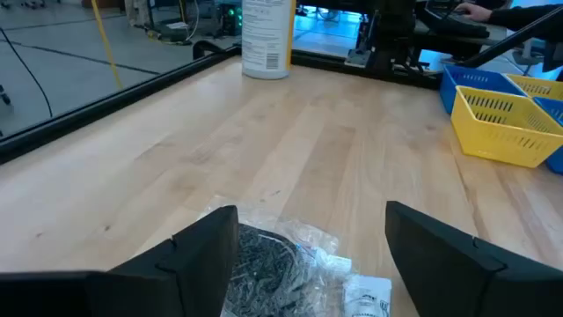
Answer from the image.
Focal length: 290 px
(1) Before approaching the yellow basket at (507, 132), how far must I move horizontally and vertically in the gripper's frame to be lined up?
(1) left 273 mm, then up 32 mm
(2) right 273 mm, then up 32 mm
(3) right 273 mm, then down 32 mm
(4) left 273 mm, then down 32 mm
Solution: (3)
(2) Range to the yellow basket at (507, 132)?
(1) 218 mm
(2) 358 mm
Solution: (2)
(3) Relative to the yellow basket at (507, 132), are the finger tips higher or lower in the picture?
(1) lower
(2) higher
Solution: (1)
